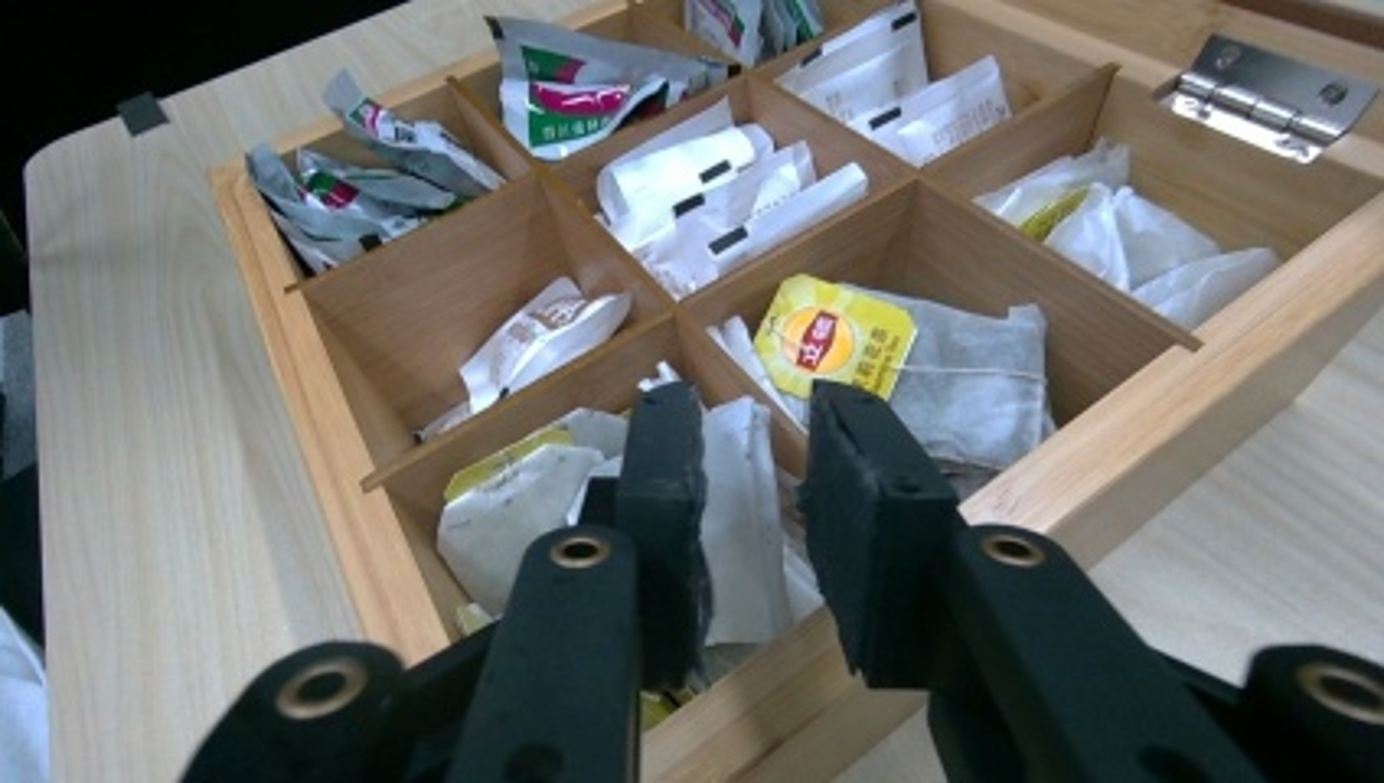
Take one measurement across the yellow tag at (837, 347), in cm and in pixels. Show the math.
True size ≈ 3.1 cm
Endpoints: (763, 323), (900, 368)
Size in the image = √((900 − 763)² + (368 − 323)²) = 144 px
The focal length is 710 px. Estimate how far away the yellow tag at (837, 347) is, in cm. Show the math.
Depth = focal length × true size / size in the image = 710 × 3.1 / 144 = 15.3 cm
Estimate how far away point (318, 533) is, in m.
0.219
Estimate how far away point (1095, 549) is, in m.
0.163
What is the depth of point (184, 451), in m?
0.247
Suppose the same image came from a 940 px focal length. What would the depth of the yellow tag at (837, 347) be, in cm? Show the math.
Depth = focal length × true size / size in the image = 940 × 3.1 / 144 = 20.2 cm
